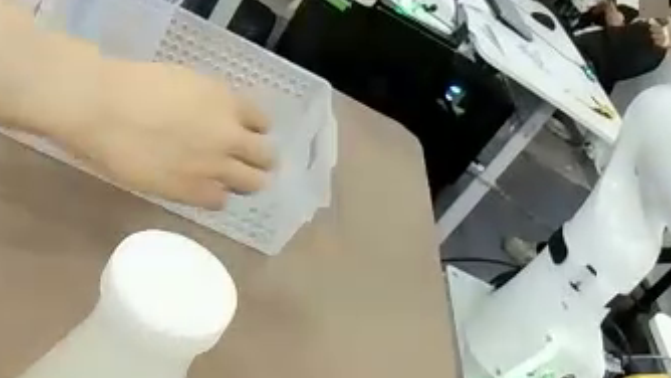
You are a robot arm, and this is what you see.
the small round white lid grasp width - 1.9 inches
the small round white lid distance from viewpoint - 10.5 inches
